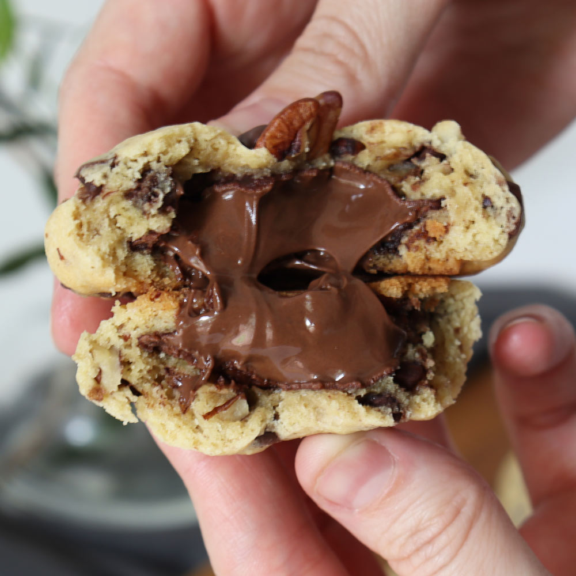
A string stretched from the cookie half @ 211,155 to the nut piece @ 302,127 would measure 1.7 cm.
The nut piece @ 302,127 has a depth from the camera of 15.1 cm.
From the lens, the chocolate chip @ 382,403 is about 15.5 cm away.
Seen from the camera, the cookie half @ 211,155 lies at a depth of 15.4 cm.
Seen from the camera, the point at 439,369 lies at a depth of 16.7 cm.
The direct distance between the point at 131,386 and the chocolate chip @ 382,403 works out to 4.4 cm.
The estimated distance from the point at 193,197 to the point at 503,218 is 5.5 cm.
